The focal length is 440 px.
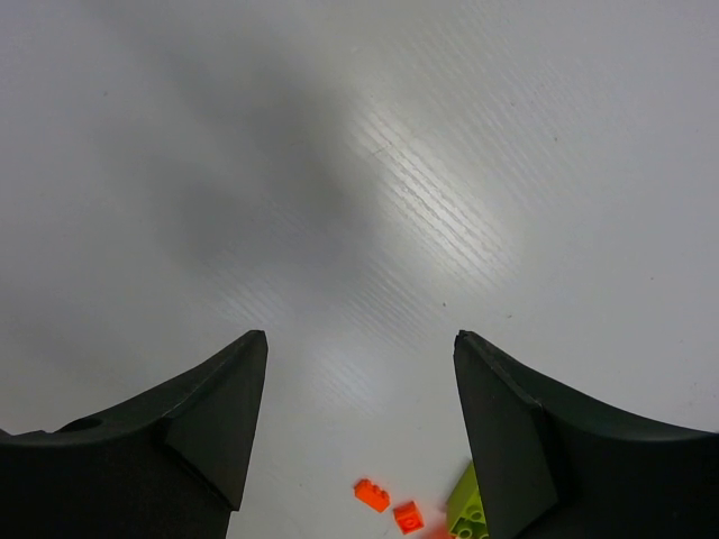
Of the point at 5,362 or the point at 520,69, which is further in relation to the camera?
the point at 5,362

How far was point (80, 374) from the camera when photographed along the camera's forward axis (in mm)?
252

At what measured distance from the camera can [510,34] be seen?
0.21 metres

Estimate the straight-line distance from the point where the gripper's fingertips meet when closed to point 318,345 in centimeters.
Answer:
11.5

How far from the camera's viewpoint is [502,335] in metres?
0.27

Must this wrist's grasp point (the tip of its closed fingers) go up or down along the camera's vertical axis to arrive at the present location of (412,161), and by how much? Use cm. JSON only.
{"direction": "up", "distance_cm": 8.1}

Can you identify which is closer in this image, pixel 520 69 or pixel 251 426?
pixel 251 426

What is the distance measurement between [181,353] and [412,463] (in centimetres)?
16.3

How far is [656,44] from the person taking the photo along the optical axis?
0.22 m

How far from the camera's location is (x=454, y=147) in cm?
23.0

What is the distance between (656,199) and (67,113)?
12.30 inches

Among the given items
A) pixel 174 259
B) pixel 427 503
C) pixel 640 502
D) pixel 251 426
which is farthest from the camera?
pixel 427 503

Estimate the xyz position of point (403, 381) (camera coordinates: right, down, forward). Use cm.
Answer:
(2.2, 6.5, 27.1)

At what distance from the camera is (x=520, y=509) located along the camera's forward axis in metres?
0.09

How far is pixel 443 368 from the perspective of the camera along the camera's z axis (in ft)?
0.89

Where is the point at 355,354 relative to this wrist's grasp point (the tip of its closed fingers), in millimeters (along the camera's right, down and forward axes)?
(-4, 25, 114)

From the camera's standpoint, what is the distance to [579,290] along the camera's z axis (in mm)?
262

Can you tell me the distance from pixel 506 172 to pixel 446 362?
11.6 cm

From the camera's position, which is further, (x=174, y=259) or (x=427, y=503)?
(x=427, y=503)

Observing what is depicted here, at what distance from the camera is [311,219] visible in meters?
0.24

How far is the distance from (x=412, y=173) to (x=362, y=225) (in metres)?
0.04

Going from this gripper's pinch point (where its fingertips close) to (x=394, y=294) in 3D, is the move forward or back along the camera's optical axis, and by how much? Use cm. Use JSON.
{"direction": "forward", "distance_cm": 10.4}

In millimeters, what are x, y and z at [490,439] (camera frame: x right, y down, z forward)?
(30, 41, 109)

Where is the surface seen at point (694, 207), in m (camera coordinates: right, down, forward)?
(0.188, -0.039, 0.252)

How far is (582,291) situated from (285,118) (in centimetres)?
19.5

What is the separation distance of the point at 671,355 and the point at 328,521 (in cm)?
25.3

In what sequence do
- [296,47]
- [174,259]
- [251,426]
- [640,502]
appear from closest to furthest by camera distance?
[640,502] → [251,426] → [296,47] → [174,259]
